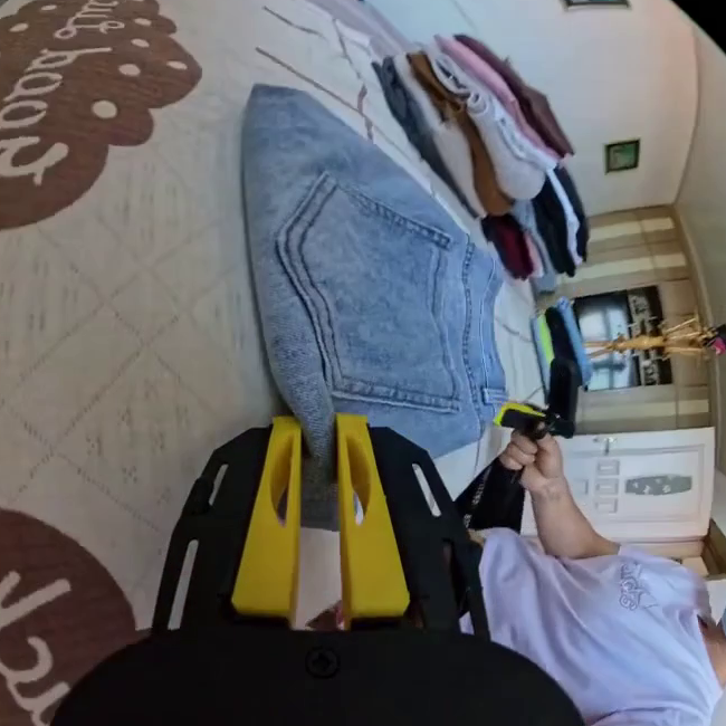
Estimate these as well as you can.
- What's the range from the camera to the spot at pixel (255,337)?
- 0.187 m.
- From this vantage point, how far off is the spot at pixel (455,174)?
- 0.642 m.
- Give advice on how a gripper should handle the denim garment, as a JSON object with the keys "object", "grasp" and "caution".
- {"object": "light blue denim garment", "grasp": "pinch a folded edge of the fabric between the jaws", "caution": "move it slowly so that it stays neat and does not drag the bed cover along"}
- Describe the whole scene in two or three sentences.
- A black gripper with yellow jaws is holding the edge of a light blue denim garment on a bed with a pale quilted cover. Stacks of folded clothes sit further back on the bed, and a person in a pale top holds another black and yellow device. A white door, a striped wall and a small framed picture are visible in the background.
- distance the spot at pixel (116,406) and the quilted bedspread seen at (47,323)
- 0.051 m.
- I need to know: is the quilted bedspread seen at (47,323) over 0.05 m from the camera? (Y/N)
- Y.
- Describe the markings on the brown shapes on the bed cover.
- The brown shapes carry pale lettering, and one of them also has pale dots along its edge.
